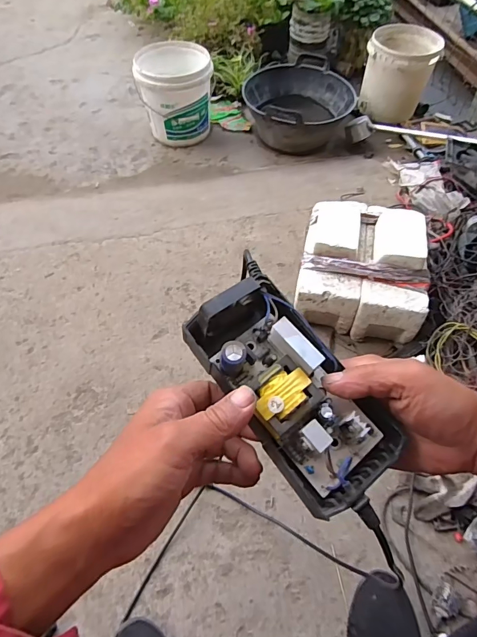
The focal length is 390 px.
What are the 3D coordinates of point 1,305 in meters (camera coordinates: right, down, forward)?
(-0.547, -0.031, 0.906)

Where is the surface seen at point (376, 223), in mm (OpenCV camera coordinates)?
(302, -209, 861)

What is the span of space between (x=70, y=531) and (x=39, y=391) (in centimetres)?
65.4

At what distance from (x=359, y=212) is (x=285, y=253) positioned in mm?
226

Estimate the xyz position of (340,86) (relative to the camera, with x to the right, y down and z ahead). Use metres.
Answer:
(0.346, -0.783, 1.315)

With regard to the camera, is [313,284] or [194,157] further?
[194,157]

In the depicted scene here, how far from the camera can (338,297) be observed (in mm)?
775

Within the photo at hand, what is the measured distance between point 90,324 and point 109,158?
2.355ft

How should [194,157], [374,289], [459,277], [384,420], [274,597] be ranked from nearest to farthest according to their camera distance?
[384,420] < [274,597] < [374,289] < [459,277] < [194,157]

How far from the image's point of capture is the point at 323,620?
0.588 m

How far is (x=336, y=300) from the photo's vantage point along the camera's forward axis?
78.4 cm

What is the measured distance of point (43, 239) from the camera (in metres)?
1.025

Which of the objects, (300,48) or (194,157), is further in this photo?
(300,48)

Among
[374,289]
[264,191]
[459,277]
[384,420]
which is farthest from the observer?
[264,191]

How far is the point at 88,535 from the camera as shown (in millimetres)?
209

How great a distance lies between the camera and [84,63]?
1644mm

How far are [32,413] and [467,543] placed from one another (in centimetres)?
78.4

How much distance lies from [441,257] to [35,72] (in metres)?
1.727

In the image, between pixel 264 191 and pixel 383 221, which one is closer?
pixel 383 221

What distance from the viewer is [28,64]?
164.5 cm

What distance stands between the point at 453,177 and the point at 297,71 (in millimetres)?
686

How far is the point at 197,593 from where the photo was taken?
0.602 meters

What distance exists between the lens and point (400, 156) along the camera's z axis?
1.265 meters
